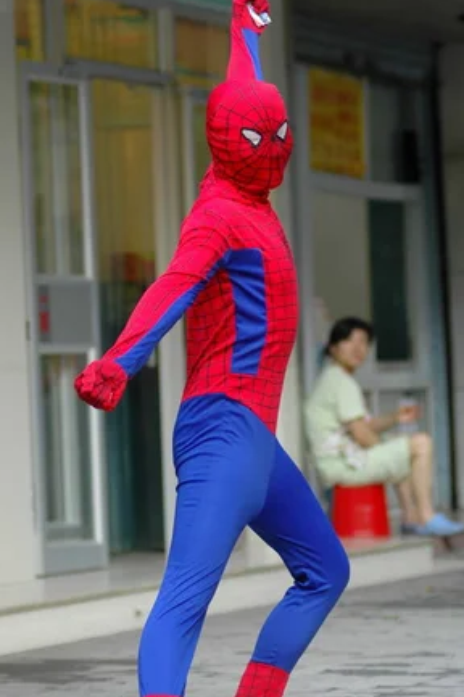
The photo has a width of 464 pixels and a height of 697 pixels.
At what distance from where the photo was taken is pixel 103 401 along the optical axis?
22.4 feet

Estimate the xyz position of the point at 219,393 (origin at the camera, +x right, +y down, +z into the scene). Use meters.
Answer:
(-0.03, 0.13, 7.27)

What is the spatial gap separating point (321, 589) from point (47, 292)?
6.15 meters

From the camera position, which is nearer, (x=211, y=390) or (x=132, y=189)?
(x=211, y=390)

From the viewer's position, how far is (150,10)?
1460cm

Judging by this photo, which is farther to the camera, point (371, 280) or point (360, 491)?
point (371, 280)

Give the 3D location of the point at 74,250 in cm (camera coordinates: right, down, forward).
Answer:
(-86, -54, 1387)

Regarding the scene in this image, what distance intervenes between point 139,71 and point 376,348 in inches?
196

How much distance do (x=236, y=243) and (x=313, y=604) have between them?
1151mm

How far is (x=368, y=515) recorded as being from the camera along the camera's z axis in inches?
615

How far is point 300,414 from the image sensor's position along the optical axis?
17.2 metres

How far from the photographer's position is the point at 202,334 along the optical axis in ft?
24.0

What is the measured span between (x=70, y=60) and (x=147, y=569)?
9.17 feet

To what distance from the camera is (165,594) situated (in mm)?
7131

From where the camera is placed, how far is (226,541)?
720 cm

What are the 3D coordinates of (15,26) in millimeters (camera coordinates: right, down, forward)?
(-1125, -1673, 13201)

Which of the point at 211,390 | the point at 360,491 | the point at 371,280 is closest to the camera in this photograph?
the point at 211,390

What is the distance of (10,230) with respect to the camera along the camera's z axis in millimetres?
12860

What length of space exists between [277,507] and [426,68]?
12.4 metres

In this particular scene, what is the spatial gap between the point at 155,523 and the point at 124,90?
2.56 meters

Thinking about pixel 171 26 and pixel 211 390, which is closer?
pixel 211 390

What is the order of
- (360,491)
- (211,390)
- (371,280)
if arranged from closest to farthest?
1. (211,390)
2. (360,491)
3. (371,280)

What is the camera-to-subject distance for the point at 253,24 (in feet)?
25.3
